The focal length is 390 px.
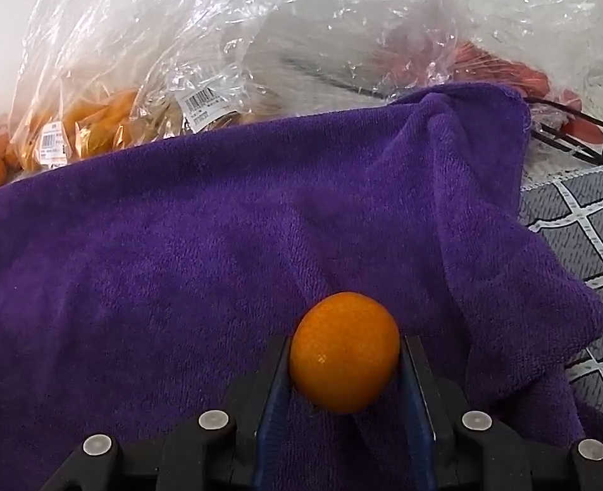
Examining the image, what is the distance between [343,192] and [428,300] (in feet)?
0.247

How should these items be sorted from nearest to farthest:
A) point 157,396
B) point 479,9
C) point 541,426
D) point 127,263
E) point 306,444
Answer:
point 541,426 → point 306,444 → point 157,396 → point 127,263 → point 479,9

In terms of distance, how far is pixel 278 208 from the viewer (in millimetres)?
198

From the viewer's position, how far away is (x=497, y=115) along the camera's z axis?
7.24 inches

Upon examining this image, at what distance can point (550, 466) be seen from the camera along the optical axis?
5.8cm

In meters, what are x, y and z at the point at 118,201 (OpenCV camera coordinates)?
(-0.116, -0.027, 0.225)

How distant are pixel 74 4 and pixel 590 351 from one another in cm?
40.3

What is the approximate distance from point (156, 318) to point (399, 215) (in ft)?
0.401

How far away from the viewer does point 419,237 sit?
0.168 metres

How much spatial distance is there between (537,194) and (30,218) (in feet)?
1.042

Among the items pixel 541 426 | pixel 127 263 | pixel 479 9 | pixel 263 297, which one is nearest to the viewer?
pixel 541 426

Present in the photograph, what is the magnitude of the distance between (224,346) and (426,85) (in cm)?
19.2

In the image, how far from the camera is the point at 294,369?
0.106 meters

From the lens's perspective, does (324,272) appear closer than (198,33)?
Yes

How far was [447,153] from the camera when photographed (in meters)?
0.163

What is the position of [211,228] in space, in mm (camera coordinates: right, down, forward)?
(-47, -9, 199)

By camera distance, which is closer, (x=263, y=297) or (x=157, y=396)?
(x=157, y=396)

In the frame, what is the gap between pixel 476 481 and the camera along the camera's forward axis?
0.192 feet

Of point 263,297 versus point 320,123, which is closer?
point 263,297

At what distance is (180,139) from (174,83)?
51 millimetres

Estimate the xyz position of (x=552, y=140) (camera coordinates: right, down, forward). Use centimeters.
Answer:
(15.2, -6.6, 19.6)

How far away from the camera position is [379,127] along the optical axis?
7.75 inches

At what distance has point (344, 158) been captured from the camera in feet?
0.673
